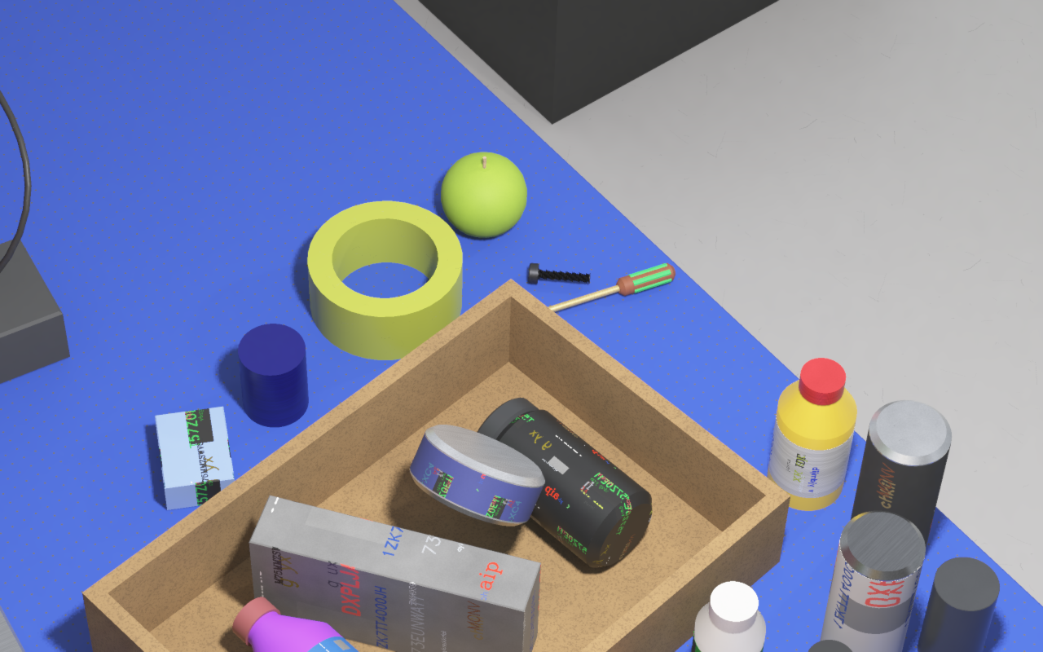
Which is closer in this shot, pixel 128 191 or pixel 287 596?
pixel 287 596

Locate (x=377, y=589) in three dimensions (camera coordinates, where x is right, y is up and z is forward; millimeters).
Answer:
(-91, -167, 1687)

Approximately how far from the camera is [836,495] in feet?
5.977

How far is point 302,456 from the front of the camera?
5.765ft

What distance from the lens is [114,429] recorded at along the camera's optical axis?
6.079ft

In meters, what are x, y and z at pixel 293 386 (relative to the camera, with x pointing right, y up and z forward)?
(-0.157, -0.042, 1.831)

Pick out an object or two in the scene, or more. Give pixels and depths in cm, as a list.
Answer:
- screwdriver (627,285): 193.2 cm
- can (874,583): 163.1 cm

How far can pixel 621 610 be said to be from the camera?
5.780 ft

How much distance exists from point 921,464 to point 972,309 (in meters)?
1.345

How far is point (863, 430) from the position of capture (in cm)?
288.6

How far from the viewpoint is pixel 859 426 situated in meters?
2.890

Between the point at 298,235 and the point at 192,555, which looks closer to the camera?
the point at 192,555

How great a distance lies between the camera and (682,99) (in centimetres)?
320.6

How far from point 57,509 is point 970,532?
127.3cm

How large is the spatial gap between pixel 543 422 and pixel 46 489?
0.344 m

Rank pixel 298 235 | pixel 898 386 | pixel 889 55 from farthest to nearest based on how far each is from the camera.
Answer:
pixel 889 55
pixel 898 386
pixel 298 235

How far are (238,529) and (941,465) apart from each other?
46.0cm

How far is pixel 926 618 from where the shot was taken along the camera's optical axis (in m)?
1.719
